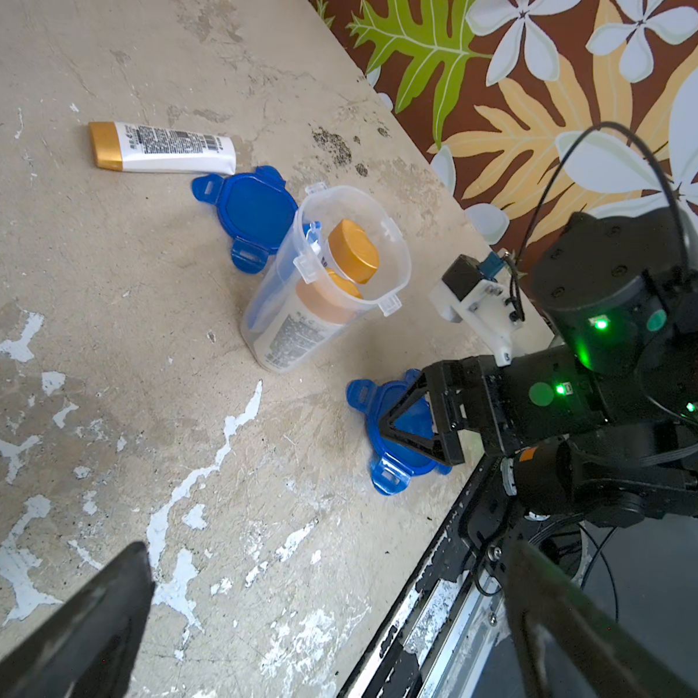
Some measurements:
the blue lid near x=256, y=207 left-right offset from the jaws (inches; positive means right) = -2.8
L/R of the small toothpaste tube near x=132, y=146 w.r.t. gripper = left
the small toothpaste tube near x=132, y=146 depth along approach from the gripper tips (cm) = 29.9
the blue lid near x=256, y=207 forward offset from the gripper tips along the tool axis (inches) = 13.5
